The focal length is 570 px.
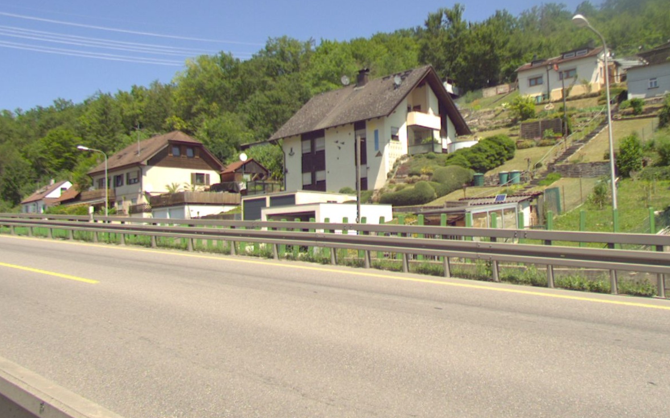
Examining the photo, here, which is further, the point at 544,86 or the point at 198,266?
the point at 544,86

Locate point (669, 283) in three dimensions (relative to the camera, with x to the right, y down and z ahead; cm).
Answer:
(573, 125, 956)

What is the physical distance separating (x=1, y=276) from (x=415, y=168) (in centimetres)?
3347

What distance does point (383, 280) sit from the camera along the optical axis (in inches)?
409

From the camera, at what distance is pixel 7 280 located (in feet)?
37.1

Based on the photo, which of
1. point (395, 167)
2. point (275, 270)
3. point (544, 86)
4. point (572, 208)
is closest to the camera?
point (275, 270)

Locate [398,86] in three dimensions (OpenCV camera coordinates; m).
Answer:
(5.21, -9.70, 45.60)

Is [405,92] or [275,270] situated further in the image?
[405,92]

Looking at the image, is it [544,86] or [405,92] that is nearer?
[405,92]

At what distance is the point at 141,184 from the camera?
188ft

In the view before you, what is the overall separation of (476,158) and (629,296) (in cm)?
3484

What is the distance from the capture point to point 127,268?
1294 centimetres

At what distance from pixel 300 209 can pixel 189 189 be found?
32847 millimetres

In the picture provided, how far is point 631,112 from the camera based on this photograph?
49.7 metres

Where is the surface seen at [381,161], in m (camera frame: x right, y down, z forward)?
(3.58, -3.55, 43.59)

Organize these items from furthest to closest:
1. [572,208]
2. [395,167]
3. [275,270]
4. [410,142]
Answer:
[410,142], [395,167], [572,208], [275,270]

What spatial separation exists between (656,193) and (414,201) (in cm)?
1448

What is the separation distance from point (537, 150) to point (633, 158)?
12.7 meters

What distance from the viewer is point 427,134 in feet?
157

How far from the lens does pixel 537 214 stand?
87.2 ft

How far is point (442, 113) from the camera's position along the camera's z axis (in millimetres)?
49427

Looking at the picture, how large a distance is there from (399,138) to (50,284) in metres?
36.3

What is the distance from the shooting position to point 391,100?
44.3 metres
